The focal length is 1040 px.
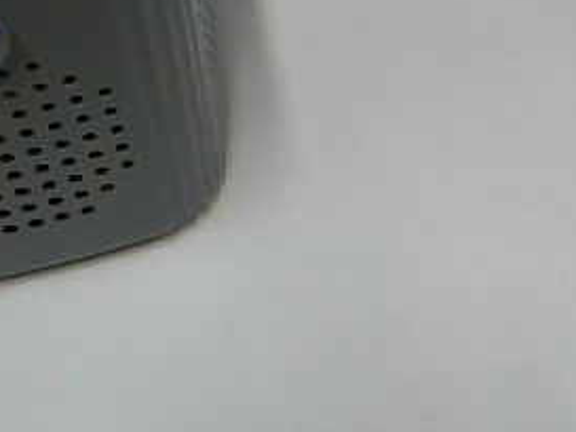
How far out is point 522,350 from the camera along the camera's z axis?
0.40 meters

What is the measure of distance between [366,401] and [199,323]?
7.6cm

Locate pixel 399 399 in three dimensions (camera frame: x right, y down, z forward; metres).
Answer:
(0.042, 0.069, 0.389)

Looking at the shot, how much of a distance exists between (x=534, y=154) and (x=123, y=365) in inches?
7.81

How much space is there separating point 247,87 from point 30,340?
0.518 feet

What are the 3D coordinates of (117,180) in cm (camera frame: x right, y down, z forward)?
(-6.6, -1.4, 40.6)

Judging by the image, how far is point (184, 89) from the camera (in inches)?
15.24

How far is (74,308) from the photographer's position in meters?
0.43

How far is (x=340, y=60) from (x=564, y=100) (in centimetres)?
10.9

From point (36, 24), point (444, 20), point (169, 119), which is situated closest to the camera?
point (36, 24)

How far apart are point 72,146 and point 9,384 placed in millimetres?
98

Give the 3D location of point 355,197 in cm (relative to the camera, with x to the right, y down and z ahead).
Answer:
(2.9, -0.8, 45.2)

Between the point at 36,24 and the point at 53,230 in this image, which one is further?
the point at 53,230

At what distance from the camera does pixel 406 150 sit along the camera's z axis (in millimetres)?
465

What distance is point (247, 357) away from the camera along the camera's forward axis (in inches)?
16.05

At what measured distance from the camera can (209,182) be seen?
445 mm

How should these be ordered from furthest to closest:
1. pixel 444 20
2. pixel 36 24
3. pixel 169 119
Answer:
1. pixel 444 20
2. pixel 169 119
3. pixel 36 24

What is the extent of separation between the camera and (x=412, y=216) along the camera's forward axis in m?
0.44

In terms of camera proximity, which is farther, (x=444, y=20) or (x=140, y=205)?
(x=444, y=20)

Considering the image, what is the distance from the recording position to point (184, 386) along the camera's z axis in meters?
0.40

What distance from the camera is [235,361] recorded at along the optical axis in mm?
407

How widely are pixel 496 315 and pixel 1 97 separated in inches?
7.95
